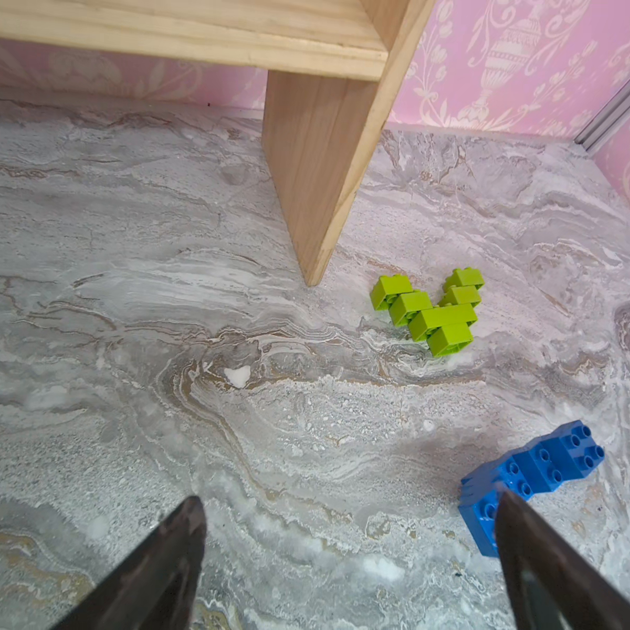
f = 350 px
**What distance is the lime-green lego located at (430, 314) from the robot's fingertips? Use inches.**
10.7

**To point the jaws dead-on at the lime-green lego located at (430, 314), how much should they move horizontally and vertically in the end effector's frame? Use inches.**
right by 3.1 / down by 3.0

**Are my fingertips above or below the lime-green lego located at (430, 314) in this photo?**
below

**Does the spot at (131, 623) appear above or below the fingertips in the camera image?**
below

